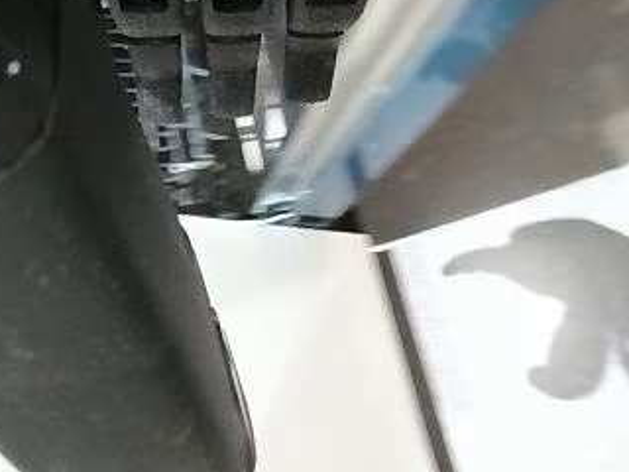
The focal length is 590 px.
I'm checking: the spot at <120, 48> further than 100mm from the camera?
yes
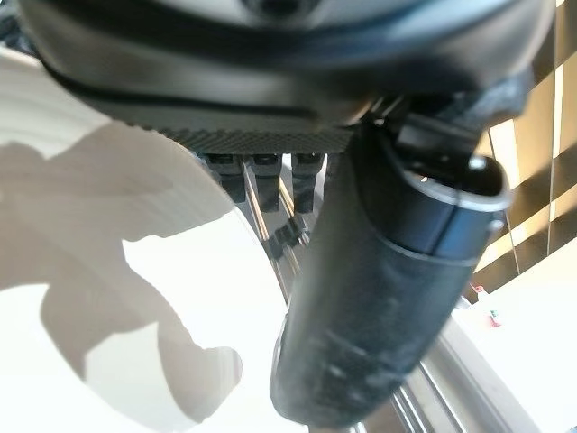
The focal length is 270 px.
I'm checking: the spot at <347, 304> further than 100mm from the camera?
no
